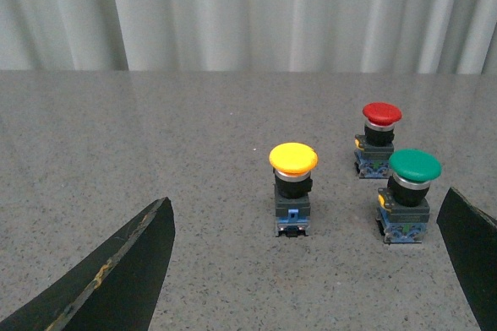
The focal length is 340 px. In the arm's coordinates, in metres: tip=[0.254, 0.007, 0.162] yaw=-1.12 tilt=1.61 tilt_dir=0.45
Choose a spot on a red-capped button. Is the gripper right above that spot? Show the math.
Red-capped button: pixel (382, 112)
Where the gripper would land: below the picture
Gap right in the picture ≈ 0.107 m
Gap up in the picture ≈ 0.229 m
Picture right, in the arm's axes = (cos(yaw), sin(yaw)) = (cos(-1.12), sin(-1.12)) = (0.436, -0.900)
Picture up, in the arm's axes = (-sin(yaw), cos(yaw)) = (0.900, 0.436)
Move = gap right × picture right + gap up × picture up = 0.107 × (0.436, -0.900) + 0.229 × (0.900, 0.436) = (0.253, 0.004) m
Target = tip + move = (0.254, 0.007) + (0.253, 0.004) = (0.507, 0.011) m
Length of the move = √(0.253² + 0.004²) = 0.253 m
Lined up (within 0.02 m)? 0.253 ≥ 0.02, so no
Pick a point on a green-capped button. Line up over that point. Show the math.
Green-capped button: pixel (414, 166)
Where the gripper would land: below the picture
Gap right in the picture ≈ 0.104 m
Gap up in the picture ≈ 0.136 m
Picture right, in the arm's axes = (cos(yaw), sin(yaw)) = (cos(-1.12), sin(-1.12)) = (0.436, -0.900)
Picture up, in the arm's axes = (-sin(yaw), cos(yaw)) = (0.900, 0.436)
Move = gap right × picture right + gap up × picture up = 0.104 × (0.436, -0.900) + 0.136 × (0.900, 0.436) = (0.168, -0.034) m
Target = tip + move = (0.254, 0.007) + (0.168, -0.034) = (0.422, -0.027) m
Length of the move = √(0.168² + (-0.034)²) = 0.171 m
Lined up already (within 0.02 m)? 0.171 ≥ 0.02, so no
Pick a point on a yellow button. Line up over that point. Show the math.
Yellow button: pixel (293, 159)
Where the gripper would land: below the picture
Gap right in the picture ≈ 0.012 m
Gap up in the picture ≈ 0.149 m
Picture right, in the arm's axes = (cos(yaw), sin(yaw)) = (cos(-1.12), sin(-1.12)) = (0.436, -0.900)
Picture up, in the arm's axes = (-sin(yaw), cos(yaw)) = (0.900, 0.436)
Move = gap right × picture right + gap up × picture up = 0.012 × (0.436, -0.900) + 0.149 × (0.900, 0.436) = (0.139, 0.054) m
Target = tip + move = (0.254, 0.007) + (0.139, 0.054) = (0.393, 0.061) m
Length of the move = √(0.139² + 0.054²) = 0.149 m
Lined up already (within 0.02 m)? 0.149 ≥ 0.02, so no
